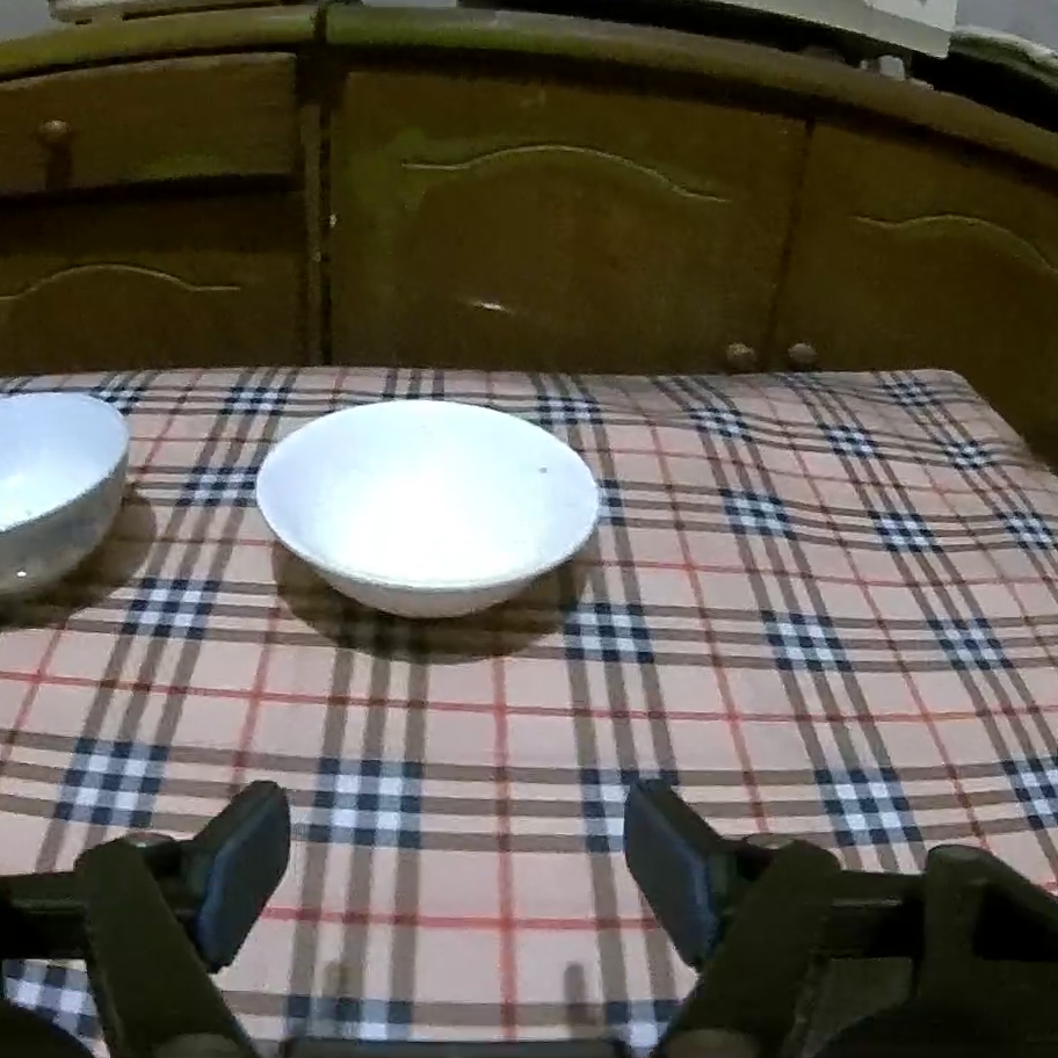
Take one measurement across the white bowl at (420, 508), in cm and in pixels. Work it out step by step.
Physical span: about 14.9 cm
Edges: (259, 509), (598, 509)
Span in pixels = 598 - 259 = 339 px
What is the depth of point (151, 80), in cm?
55.1
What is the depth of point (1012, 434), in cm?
58.7
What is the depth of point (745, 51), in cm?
54.4
